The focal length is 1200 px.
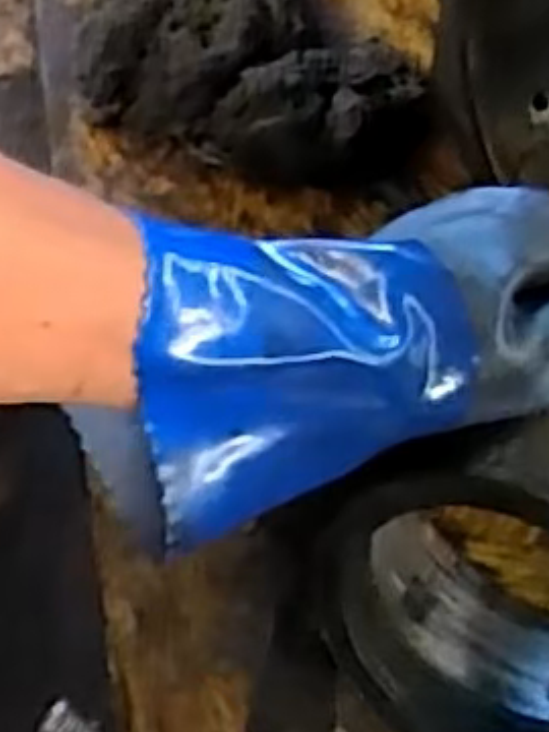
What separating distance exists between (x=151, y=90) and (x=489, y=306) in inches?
15.51

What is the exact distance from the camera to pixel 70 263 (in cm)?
32.6

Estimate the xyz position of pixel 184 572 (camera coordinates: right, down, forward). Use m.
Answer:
(-0.046, 0.105, 0.641)

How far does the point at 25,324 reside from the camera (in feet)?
1.079

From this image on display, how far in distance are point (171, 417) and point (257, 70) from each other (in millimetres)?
388

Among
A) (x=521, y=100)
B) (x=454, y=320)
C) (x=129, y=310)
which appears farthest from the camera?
(x=521, y=100)

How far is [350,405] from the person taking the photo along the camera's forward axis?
0.388m

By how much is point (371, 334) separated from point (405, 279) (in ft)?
0.087

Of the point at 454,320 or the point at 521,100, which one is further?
the point at 521,100

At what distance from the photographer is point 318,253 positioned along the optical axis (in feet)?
1.332

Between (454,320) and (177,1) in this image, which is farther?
(177,1)

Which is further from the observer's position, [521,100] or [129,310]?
[521,100]

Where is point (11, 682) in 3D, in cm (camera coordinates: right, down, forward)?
(-13.3, 15.9, 64.4)

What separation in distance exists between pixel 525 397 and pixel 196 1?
0.419 meters

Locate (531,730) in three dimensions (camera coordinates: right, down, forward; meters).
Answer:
(0.107, 0.150, 0.514)

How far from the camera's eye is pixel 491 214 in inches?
16.71

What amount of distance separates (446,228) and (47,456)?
1.034 feet

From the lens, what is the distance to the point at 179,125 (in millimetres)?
727

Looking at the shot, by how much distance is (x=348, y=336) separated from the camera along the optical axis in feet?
1.246

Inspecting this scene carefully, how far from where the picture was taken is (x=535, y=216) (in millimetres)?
425

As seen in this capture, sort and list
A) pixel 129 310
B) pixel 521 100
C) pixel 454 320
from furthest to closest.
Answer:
pixel 521 100 → pixel 454 320 → pixel 129 310

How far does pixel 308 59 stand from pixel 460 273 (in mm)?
356

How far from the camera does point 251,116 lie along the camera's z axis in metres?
0.704
